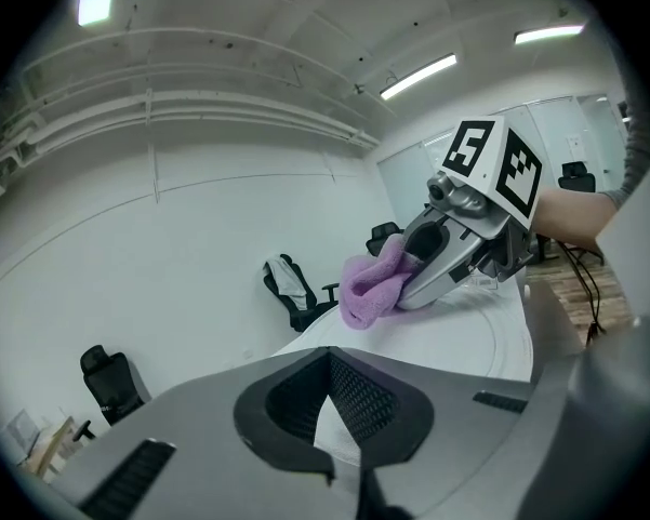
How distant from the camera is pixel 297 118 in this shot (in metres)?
1.709

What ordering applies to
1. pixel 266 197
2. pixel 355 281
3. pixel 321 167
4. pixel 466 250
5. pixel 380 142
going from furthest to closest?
pixel 380 142
pixel 321 167
pixel 266 197
pixel 355 281
pixel 466 250

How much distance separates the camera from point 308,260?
6.786 feet

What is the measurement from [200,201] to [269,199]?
2.501 ft

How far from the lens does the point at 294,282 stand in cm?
171.9

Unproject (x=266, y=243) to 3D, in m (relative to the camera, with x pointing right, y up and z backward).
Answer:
(-0.642, 0.182, -1.744)

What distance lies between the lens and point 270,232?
70.51 inches

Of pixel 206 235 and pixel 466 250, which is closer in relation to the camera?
pixel 466 250

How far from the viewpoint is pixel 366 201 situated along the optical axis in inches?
122.44

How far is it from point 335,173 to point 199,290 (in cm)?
264.5

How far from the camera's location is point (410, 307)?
0.477ft

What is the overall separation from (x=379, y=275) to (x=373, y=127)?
13.655ft

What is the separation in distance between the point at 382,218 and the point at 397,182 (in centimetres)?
85.3

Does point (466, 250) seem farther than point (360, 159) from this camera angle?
No

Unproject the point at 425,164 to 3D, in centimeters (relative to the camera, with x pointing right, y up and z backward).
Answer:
(192.9, 185.9, -263.5)

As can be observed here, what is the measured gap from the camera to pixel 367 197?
3.171 m

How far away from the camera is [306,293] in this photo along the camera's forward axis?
71.33 inches

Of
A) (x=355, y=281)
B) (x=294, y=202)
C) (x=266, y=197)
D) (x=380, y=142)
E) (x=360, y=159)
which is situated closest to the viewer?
(x=355, y=281)

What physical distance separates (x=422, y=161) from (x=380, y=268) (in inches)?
143.39

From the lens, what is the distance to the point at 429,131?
2.323 metres

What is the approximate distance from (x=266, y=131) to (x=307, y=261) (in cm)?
195.3

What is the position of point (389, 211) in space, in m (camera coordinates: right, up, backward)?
(1.434, 1.090, -3.428)

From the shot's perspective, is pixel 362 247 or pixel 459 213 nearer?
pixel 459 213
